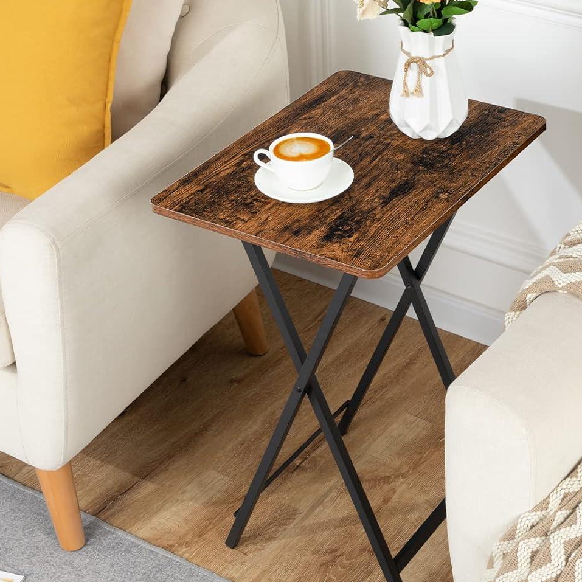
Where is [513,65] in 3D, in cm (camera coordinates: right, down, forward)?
(43, -43, 203)

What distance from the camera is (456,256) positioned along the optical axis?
7.60 feet

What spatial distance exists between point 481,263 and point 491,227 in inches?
3.5

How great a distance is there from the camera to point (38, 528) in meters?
1.97

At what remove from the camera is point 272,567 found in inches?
73.5

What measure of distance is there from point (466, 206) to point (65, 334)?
37.3 inches

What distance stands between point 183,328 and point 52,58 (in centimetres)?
52

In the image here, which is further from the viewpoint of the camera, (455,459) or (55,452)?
(55,452)

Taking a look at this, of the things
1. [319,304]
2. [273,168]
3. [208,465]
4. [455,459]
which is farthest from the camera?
[319,304]

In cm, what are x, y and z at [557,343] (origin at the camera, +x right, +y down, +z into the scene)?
(34, 7, 135)

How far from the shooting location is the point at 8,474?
2.09 metres

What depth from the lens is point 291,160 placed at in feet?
5.18

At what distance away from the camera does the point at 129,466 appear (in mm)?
2097

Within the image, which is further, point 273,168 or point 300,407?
point 300,407

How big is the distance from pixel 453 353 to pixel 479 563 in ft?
3.19

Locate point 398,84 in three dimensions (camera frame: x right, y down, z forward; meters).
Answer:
(0.17, -0.33, 1.68)

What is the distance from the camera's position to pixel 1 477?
6.82 feet

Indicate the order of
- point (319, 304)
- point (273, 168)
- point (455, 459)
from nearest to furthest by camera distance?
1. point (455, 459)
2. point (273, 168)
3. point (319, 304)

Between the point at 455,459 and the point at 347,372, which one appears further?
the point at 347,372

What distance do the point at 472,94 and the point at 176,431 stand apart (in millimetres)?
894

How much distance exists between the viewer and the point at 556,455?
4.29 feet

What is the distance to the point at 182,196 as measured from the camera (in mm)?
1623

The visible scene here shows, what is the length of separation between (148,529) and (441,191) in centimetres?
83
